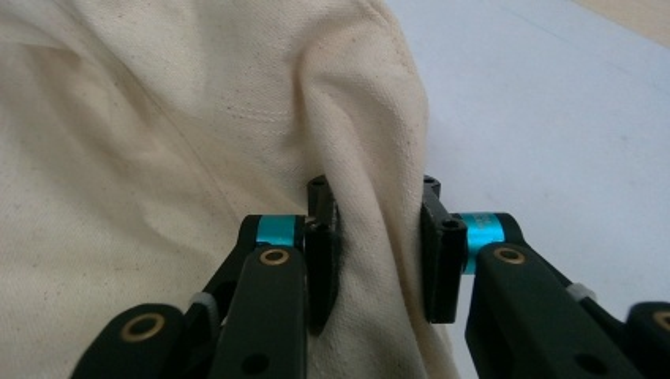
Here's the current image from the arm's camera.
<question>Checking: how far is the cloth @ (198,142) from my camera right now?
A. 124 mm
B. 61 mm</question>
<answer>A.</answer>
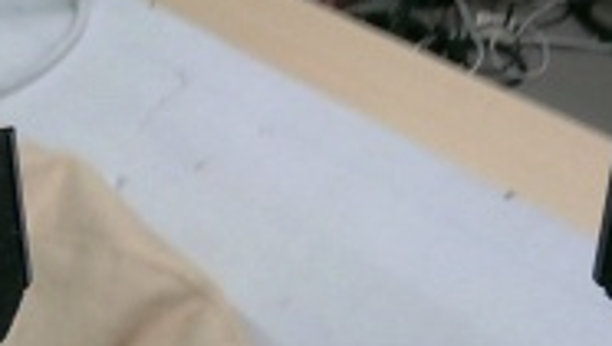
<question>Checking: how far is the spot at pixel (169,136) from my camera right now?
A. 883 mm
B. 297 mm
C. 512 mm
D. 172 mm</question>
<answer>B.</answer>
